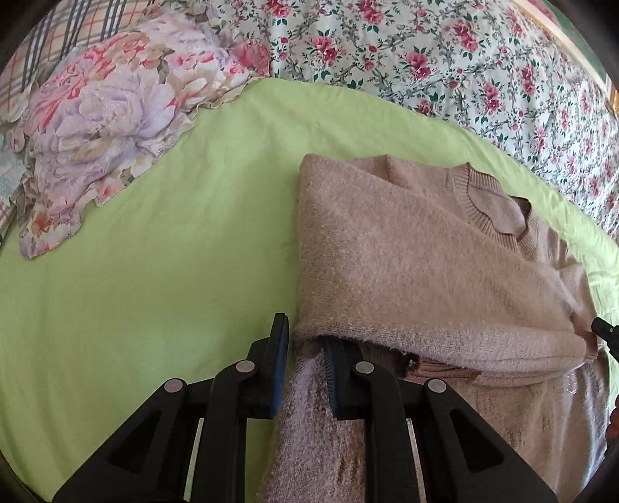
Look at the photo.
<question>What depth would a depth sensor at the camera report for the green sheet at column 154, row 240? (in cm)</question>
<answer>Around 15.6 centimetres.</answer>
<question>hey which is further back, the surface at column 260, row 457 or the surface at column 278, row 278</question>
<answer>The surface at column 278, row 278.</answer>
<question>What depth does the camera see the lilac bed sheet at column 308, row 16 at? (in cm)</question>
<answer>No lilac bed sheet in view, so I can't say.</answer>
